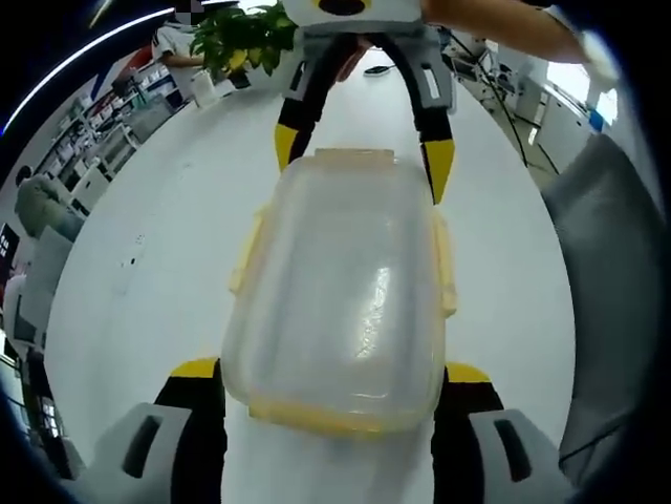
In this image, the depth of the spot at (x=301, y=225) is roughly 134 millimeters.
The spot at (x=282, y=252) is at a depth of 126 millimeters.
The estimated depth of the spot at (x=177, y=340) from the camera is 174 millimeters.
